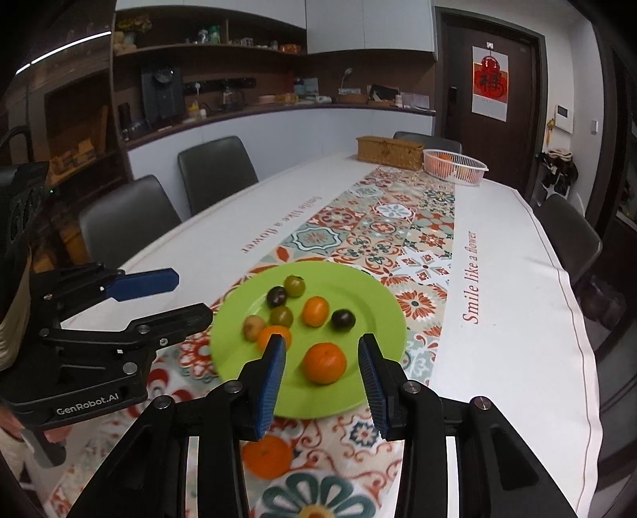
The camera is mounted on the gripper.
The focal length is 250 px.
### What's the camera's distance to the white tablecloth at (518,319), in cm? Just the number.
27.1

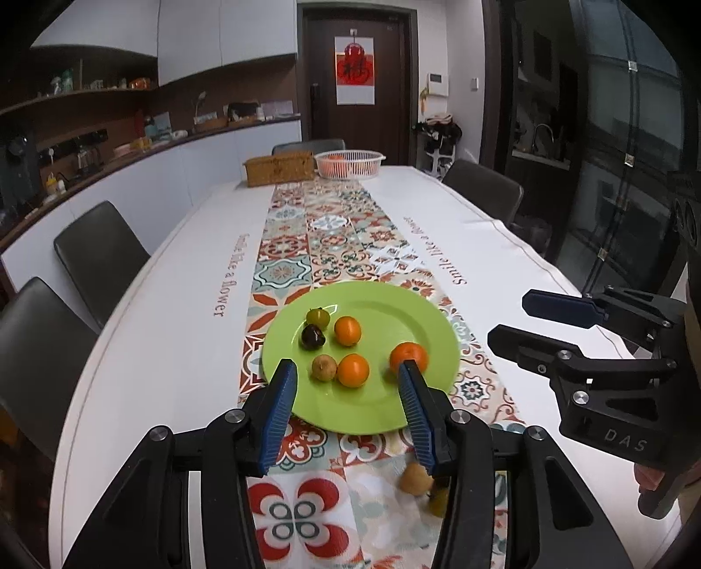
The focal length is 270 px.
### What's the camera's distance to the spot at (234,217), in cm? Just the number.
67.6

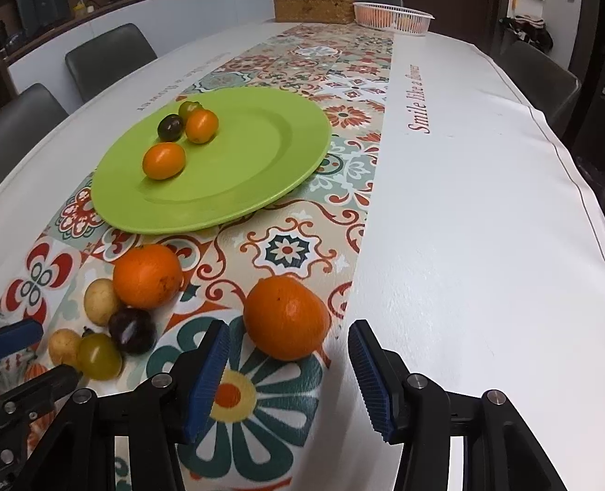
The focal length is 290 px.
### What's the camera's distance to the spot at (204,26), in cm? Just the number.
122.7

